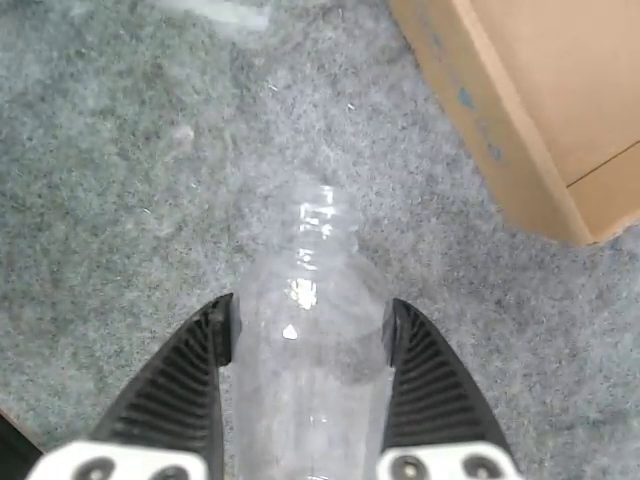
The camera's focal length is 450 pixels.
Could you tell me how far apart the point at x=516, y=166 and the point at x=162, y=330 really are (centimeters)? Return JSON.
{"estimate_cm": 16.3}

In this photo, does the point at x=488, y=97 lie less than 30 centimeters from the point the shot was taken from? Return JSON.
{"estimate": true}

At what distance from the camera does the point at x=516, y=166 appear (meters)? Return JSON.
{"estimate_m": 0.161}

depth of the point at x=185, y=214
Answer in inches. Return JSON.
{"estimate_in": 7.7}

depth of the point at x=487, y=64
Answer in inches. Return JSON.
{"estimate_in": 5.5}

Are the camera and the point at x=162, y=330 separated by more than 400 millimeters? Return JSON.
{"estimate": false}

